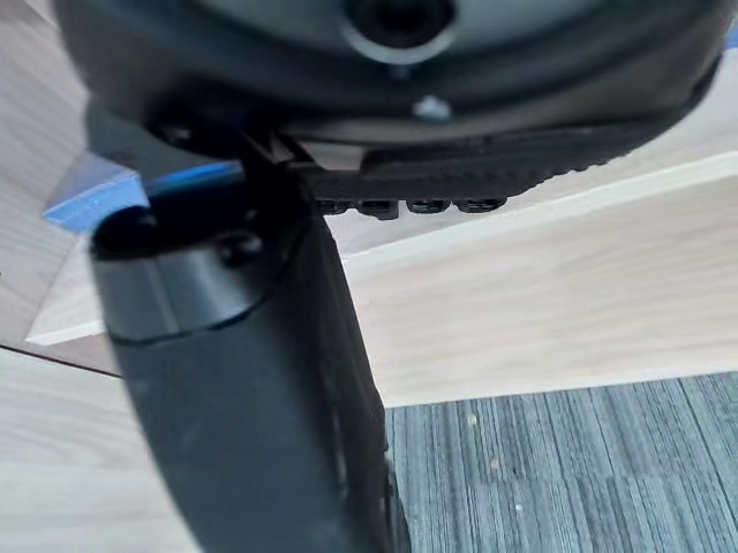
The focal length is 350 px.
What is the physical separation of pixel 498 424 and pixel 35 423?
0.612m

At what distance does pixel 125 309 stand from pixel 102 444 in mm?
531

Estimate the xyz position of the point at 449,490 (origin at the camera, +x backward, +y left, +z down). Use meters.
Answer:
(-0.565, -0.118, 0.338)

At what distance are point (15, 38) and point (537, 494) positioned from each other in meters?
0.940

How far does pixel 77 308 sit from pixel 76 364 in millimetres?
100

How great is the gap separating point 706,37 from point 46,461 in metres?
0.580

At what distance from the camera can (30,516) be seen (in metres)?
0.362

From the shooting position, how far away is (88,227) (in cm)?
39.1

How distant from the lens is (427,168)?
65 millimetres

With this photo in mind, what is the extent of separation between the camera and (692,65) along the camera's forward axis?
5.2 cm

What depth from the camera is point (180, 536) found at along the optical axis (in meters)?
0.526

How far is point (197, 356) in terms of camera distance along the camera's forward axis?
0.051 meters

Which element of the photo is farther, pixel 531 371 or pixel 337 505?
pixel 531 371

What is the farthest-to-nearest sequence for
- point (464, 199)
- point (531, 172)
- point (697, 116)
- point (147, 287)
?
point (697, 116)
point (464, 199)
point (531, 172)
point (147, 287)

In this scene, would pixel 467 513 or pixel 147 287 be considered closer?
pixel 147 287

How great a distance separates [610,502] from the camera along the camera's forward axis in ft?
1.568

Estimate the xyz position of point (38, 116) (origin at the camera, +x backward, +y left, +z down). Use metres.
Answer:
(-0.438, 0.431, -0.210)

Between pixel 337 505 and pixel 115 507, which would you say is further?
pixel 115 507

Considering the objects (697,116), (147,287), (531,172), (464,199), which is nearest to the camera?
(147,287)

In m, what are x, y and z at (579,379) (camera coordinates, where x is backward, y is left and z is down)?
(-0.518, -0.300, 0.146)

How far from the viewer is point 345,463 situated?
62 millimetres

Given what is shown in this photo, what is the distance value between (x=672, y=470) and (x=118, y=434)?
2.418 feet

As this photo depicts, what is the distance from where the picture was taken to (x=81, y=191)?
385mm
